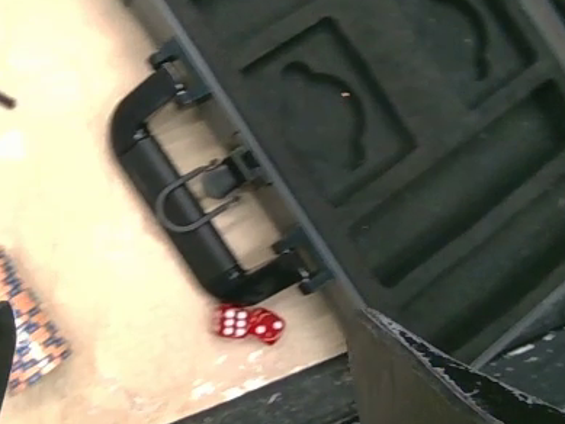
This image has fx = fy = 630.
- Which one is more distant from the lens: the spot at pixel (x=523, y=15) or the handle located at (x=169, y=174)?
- The spot at pixel (x=523, y=15)
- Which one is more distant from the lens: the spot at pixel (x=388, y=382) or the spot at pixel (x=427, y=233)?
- The spot at pixel (x=427, y=233)
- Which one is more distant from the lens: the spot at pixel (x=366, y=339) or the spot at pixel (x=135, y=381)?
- The spot at pixel (x=135, y=381)
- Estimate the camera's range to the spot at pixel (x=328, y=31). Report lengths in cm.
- Roughly 36.8 cm
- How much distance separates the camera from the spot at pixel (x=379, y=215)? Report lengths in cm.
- Roughly 37.5 cm
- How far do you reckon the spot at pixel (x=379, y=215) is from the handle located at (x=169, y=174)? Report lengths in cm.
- Roughly 12.5 cm
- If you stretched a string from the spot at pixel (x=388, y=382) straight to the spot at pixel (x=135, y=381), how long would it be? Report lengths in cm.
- Roughly 26.3 cm
